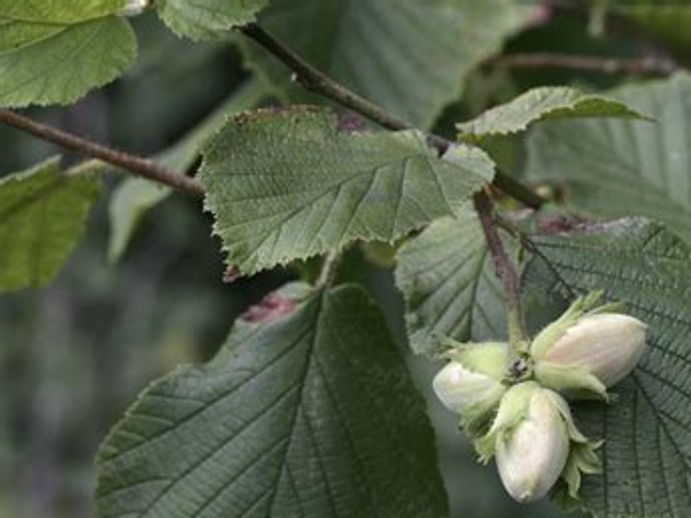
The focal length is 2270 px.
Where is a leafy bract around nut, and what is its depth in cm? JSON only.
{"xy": [536, 444], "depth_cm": 42.3}
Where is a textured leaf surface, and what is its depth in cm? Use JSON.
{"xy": [687, 385], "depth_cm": 45.7}
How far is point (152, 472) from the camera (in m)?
0.499
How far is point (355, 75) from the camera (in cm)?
60.0
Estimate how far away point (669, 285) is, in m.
0.469
